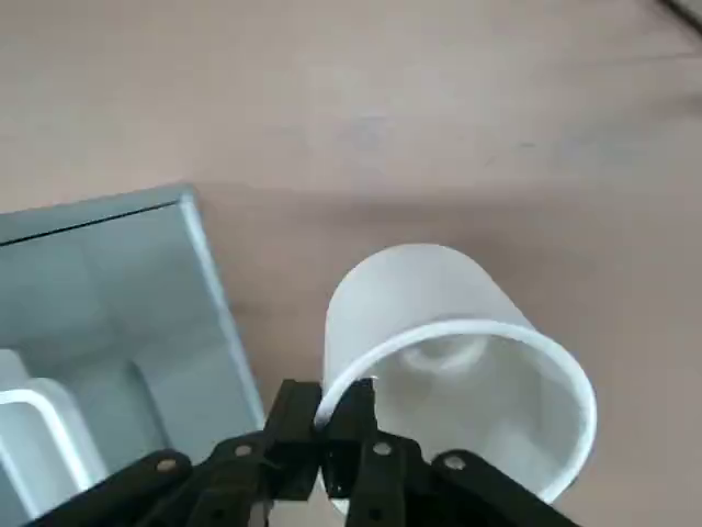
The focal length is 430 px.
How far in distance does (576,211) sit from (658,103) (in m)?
0.111

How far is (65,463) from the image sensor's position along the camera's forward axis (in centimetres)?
24.7

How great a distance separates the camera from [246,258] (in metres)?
0.463

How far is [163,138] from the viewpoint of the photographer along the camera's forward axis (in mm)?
439

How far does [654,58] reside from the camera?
1.187 ft

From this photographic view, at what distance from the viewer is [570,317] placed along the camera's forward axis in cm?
43.4

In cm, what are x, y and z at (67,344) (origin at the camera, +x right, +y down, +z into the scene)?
(-18.7, 5.0, 27.5)

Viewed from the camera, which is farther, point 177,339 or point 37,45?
point 37,45

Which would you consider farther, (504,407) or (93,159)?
(93,159)

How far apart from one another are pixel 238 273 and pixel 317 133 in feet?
0.573

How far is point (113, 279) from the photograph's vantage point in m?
0.326

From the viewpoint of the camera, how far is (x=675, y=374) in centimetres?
43.6

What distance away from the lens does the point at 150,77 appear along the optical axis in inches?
16.65

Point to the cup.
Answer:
(462,361)

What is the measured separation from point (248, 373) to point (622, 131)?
456 millimetres

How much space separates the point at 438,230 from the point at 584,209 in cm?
13.9

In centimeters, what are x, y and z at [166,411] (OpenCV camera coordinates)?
(-15.9, 12.1, 35.7)
